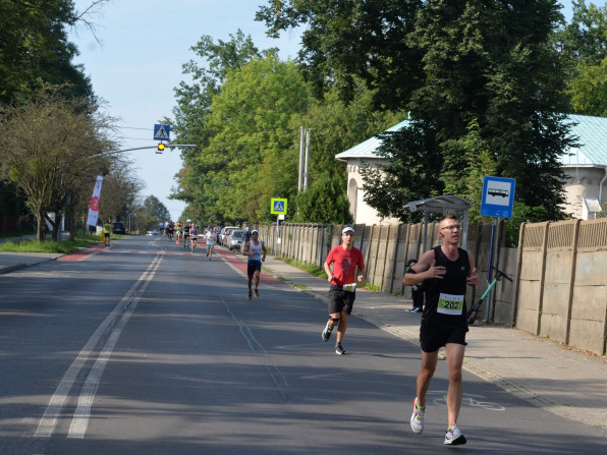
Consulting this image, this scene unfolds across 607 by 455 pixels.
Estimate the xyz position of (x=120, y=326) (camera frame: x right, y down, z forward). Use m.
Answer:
(-3.07, 1.66, 17.68)

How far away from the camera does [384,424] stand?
939cm

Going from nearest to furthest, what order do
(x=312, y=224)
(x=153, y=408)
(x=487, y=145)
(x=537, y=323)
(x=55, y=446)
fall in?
(x=55, y=446), (x=153, y=408), (x=537, y=323), (x=487, y=145), (x=312, y=224)

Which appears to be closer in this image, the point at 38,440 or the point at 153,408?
the point at 38,440

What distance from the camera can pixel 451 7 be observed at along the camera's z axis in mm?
33735

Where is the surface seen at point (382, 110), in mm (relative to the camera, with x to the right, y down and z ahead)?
(2913, -4325, 37920)

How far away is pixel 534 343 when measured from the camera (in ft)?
60.5

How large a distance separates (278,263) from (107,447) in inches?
1983

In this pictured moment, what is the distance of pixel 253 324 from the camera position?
19.6 metres

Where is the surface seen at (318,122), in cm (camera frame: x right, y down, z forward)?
(105, -743, 7300)

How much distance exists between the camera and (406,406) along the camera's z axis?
1063 centimetres

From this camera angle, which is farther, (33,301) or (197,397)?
(33,301)

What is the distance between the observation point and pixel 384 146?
37.5 metres

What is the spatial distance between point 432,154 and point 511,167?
3.81 m

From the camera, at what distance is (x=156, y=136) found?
166ft

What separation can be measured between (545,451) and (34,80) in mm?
22394

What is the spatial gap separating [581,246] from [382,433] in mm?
9878

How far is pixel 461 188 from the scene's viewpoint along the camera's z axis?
3082cm

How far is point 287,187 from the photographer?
72.0m

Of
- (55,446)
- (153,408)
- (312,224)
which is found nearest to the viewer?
(55,446)

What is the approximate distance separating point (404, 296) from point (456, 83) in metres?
7.58

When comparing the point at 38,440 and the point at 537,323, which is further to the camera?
the point at 537,323

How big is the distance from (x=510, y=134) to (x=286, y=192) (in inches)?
1542
